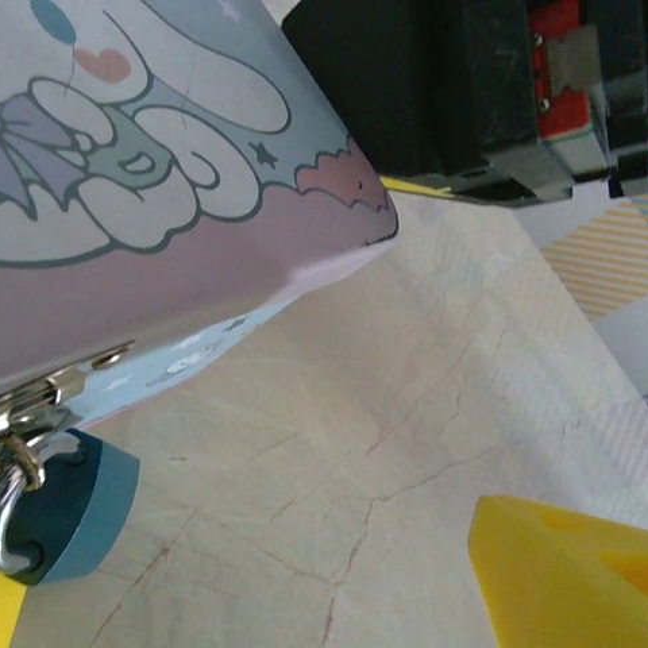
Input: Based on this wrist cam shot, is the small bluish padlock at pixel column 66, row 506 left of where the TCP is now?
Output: yes
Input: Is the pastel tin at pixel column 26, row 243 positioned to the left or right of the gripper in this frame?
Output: left
